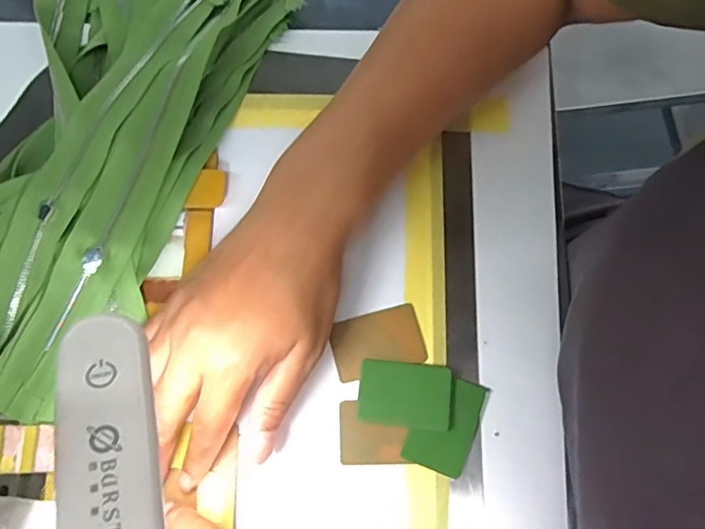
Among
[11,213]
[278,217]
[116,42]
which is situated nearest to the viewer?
[278,217]

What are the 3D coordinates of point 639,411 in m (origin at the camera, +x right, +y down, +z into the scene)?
(0.112, 0.057, 0.207)

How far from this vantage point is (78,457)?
0.16 m

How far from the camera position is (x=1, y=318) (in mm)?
305

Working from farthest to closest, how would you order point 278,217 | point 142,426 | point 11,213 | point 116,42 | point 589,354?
point 116,42 → point 11,213 → point 278,217 → point 589,354 → point 142,426

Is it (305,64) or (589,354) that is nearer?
(589,354)

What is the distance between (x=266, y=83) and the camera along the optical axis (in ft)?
1.16

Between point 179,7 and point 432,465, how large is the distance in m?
0.33

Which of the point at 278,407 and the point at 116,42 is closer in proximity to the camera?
the point at 278,407

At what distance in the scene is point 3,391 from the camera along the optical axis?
293 millimetres

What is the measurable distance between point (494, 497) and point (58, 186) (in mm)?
304

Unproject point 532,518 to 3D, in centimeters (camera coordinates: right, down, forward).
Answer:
(9.8, 13.8, 28.8)

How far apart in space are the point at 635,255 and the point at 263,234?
0.18 m

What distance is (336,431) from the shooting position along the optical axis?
0.30 m

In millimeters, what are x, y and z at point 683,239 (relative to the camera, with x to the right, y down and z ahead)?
(129, -10, 206)

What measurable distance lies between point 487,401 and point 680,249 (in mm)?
138

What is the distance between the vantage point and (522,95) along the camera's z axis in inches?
14.55

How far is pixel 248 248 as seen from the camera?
0.890 ft

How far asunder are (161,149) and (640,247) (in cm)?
26.7

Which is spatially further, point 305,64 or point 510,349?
point 305,64

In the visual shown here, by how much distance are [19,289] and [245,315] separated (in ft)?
0.48

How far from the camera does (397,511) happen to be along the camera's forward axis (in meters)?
0.29

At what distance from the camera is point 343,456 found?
11.69 inches
